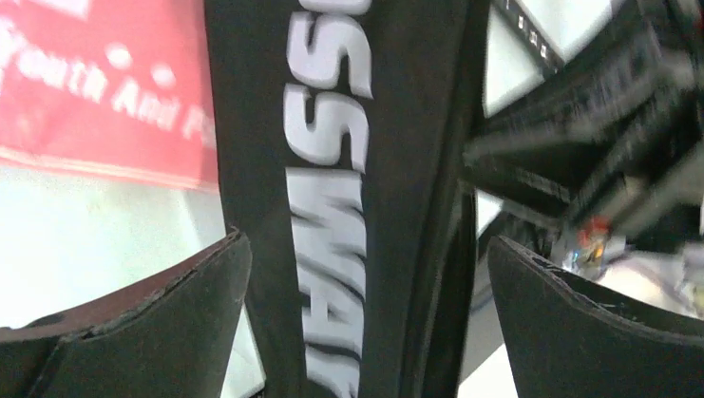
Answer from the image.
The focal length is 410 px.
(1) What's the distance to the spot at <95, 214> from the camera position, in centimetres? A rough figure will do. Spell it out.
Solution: Twenty-six centimetres.
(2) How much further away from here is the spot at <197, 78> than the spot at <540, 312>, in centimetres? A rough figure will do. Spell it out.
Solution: Sixteen centimetres.
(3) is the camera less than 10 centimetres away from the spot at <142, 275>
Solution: No.
